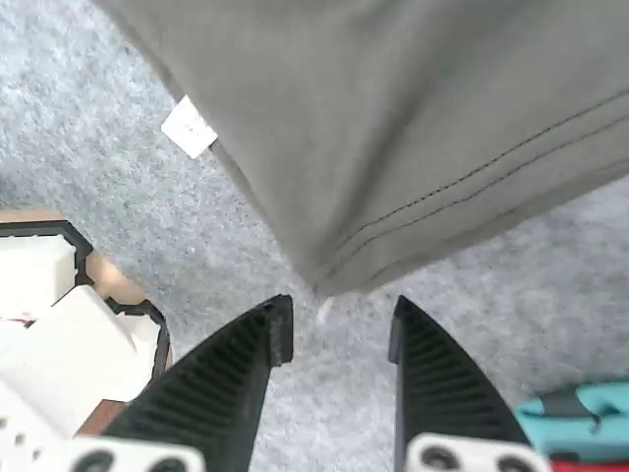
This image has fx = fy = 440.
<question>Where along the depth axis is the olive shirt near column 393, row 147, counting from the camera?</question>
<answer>It's about 148 mm away.</answer>
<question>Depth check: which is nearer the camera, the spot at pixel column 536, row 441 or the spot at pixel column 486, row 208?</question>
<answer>I'd say the spot at pixel column 486, row 208.</answer>
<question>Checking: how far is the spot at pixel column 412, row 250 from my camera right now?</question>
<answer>I'd estimate 167 mm.</answer>
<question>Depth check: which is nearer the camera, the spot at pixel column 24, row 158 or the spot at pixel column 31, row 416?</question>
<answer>The closer one is the spot at pixel column 31, row 416.</answer>
